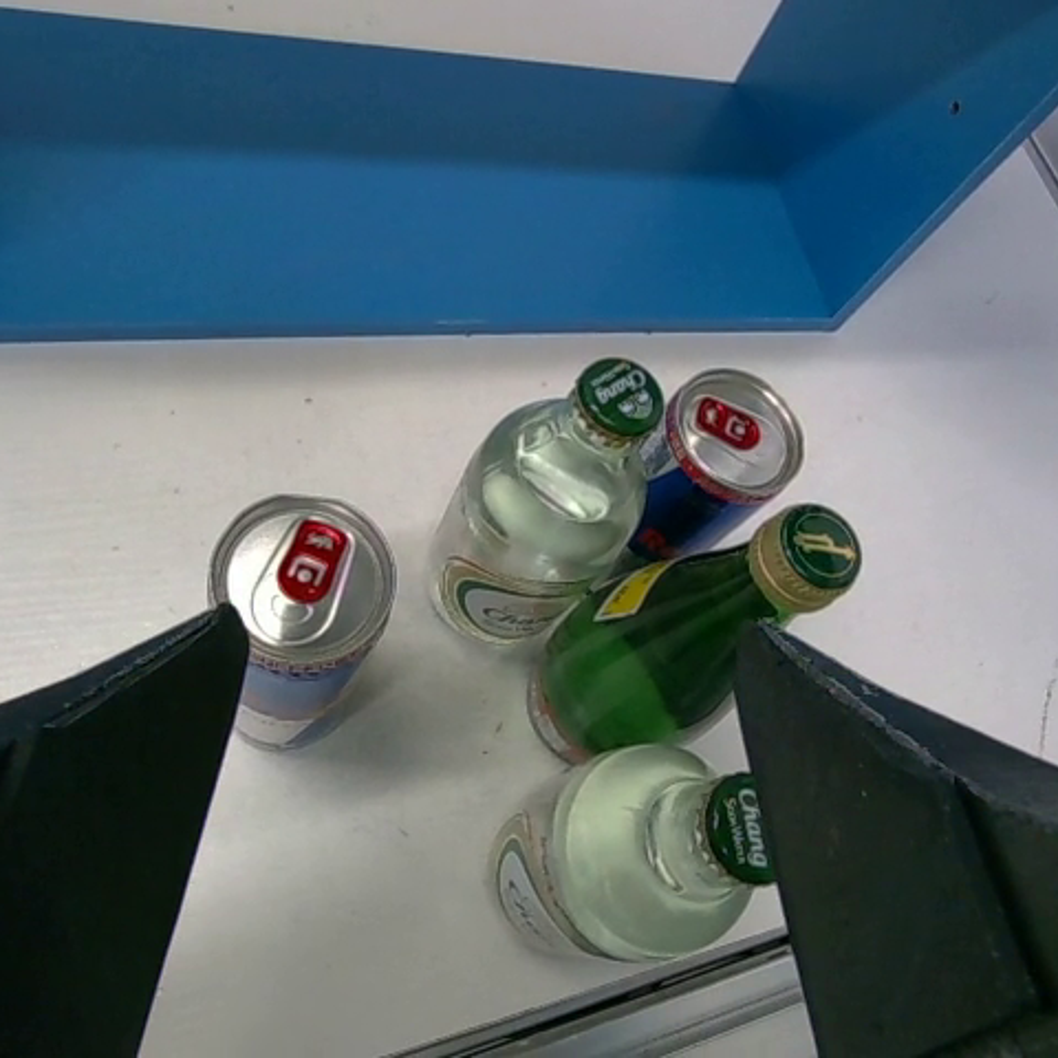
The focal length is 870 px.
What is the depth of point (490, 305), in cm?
45.7
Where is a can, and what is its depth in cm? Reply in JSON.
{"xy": [300, 563], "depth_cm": 24.2}
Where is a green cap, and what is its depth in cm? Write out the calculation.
Pixel: (616, 391)
Edge pixels: (576, 400), (662, 400)
Size in pixels = 662 - 576 = 86 px
Physical size ≈ 2.7 cm
Distance from the camera = focal length * physical size / size in pixels = 870 * 2.7 / 86 = 27.3 cm
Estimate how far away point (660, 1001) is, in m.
0.350
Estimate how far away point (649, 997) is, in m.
0.350
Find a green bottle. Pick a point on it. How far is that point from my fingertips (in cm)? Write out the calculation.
Where the fingertips would meet: at (486, 637), depth ≈ 14.9 cm
Green bottle: at (635, 671), depth ≈ 29.4 cm
Forward = object depth - fingertip depth = 29.4 - 14.9 = 14.5 cm
Right of the fingertips ≈ 4.5 cm
Down from the fingertips ≈ 2.9 cm
Distance = sqrt(forward^2 + right^2 + down^2) = sqrt(14.5^2 + 4.5^2 + 2.9^2) = 15.5 cm
